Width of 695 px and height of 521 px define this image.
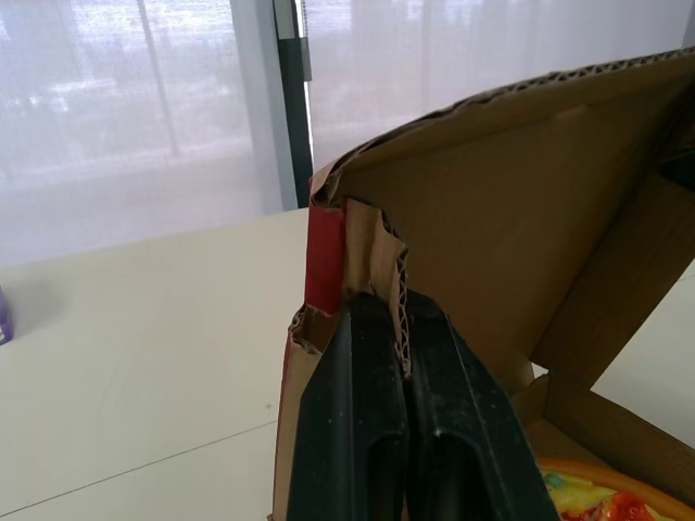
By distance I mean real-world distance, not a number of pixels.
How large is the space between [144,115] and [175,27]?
14.5 centimetres

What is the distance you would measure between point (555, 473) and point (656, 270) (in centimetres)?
12.4

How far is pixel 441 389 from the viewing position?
0.063 metres

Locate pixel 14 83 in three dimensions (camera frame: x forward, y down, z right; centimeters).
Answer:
(61.1, -25.4, -49.0)

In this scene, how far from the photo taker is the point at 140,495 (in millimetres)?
262

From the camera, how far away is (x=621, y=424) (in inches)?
9.69

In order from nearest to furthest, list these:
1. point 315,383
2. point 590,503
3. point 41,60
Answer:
point 315,383 → point 590,503 → point 41,60

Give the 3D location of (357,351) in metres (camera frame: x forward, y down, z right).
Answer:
(0.068, 0.015, 0.001)

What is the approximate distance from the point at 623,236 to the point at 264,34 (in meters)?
0.662

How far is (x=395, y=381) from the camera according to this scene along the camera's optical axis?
64 mm

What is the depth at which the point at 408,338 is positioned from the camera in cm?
7.1

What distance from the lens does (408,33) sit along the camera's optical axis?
2.559ft

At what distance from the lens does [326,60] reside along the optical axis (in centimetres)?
75.1

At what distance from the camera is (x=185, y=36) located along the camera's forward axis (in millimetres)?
666

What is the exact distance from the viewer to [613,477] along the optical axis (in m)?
0.234

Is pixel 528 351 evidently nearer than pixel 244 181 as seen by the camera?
Yes

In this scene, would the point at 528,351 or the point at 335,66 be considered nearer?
the point at 528,351

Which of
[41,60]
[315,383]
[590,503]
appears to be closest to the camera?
[315,383]

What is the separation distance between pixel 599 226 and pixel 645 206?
0.87 inches

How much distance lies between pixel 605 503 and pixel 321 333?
0.214 meters

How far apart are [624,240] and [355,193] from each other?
0.624 ft

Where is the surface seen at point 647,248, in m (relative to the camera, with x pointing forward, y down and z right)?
(0.219, -0.005, 0.153)

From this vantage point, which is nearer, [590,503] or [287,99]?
[590,503]
